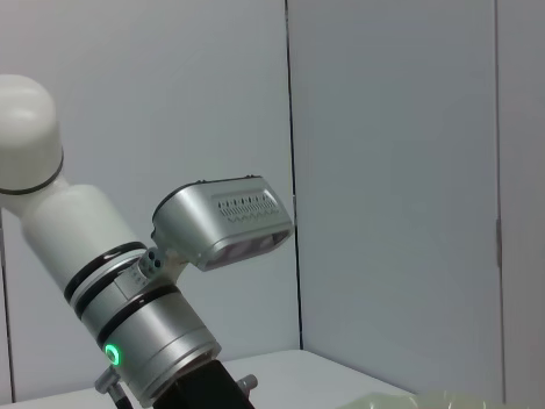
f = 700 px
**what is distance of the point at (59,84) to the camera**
approx. 88.1 cm

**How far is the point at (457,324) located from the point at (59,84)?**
approx. 55.2 cm

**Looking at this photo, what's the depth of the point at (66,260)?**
approx. 46.7 cm

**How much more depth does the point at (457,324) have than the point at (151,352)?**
approx. 32.0 cm

